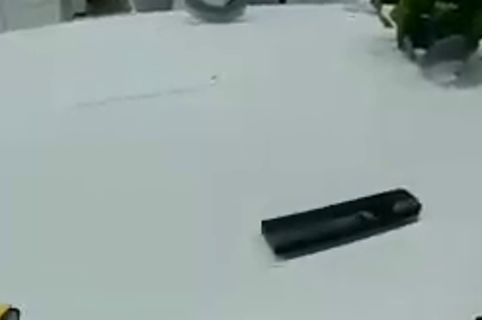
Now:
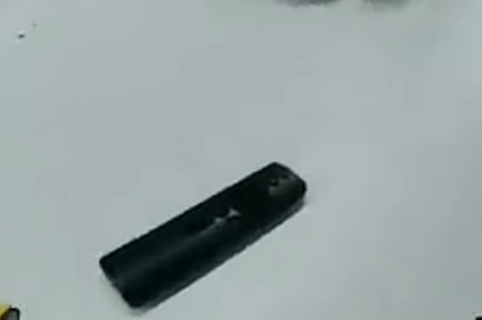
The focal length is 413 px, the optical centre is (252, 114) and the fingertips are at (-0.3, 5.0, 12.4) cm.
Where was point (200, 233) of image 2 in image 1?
[338, 220]
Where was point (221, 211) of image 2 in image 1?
[356, 210]
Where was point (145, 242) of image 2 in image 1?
[299, 217]
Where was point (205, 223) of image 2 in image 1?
[343, 214]
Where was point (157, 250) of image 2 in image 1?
[305, 224]
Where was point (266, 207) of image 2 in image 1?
[388, 215]
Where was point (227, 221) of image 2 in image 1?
[359, 217]
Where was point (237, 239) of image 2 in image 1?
[363, 230]
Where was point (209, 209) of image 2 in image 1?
[348, 207]
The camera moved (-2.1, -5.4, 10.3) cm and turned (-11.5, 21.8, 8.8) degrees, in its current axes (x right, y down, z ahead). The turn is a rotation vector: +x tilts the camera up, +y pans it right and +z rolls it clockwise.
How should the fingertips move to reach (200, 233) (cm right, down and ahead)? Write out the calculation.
In image 1: (338, 220)
Lens distortion: small
Without the rotation = (338, 220) rotated by (11.5, -21.8, -8.8) degrees = (187, 132)
Parallax in y = 132 - 233 = -101 px
Pixels from centre = 132 - 114 = 18 px
Depth = (focal length * move down - pixels from centre * move ahead) / parallax = (413 * (-5.4) - 18 * 10.3) / (-101) = (-2230.2 - 185.4) / (-101) = -2415.6 / (-101) = 23.9 cm
Right of the camera: about -3.1 cm
Down from the camera: about 7.1 cm
Offset = (right, down, depth) - fingertips = (-3.1, 7.1, 23.9) - (-0.3, 5.0, 12.4) = (-2.8, 2.1, 11.5) cm
Would the fingertips close on that exact spot? no
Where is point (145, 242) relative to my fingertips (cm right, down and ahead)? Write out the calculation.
In image 1: (299, 217)
Lens distortion: significant, but it mostly cancels in the depth
Without the rotation = (299, 217) rotated by (11.5, -21.8, -8.8) degrees = (149, 137)
Parallax in y = 137 - 242 = -105 px
Pixels from centre = 137 - 114 = 23 px
Depth = (focal length * move down - pixels from centre * move ahead) / parallax = (413 * (-5.4) - 23 * 10.3) / (-105) = (-2230.2 - 236.9) / (-105) = -2467.1 / (-105) = 23.5 cm
Right of the camera: about -6.5 cm
Down from the camera: about 7.7 cm
Offset = (right, down, depth) - fingertips = (-6.5, 7.7, 23.5) - (-0.3, 5.0, 12.4) = (-6.2, 2.7, 11.1) cm
Would the fingertips close on that exact spot? no
